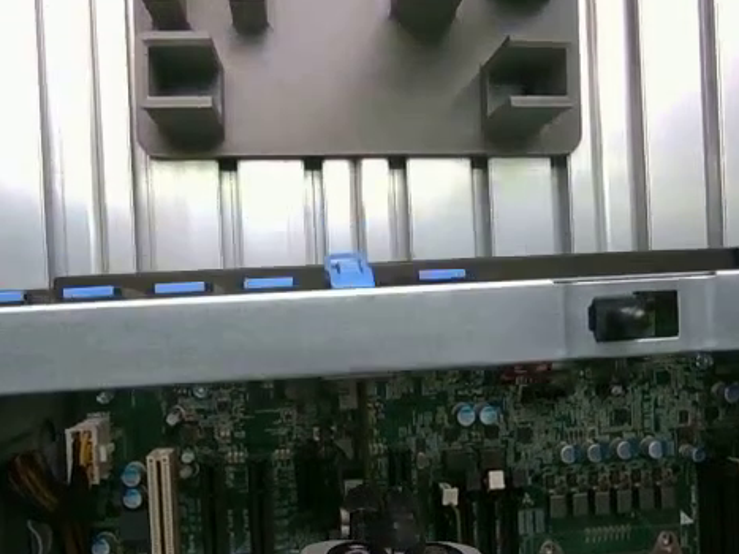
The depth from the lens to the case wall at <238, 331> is 5 inches.
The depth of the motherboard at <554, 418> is 11 inches.
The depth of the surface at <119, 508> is 10 inches.
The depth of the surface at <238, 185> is 12 inches.
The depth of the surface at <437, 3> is 12 inches.
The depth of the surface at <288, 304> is 5 inches.
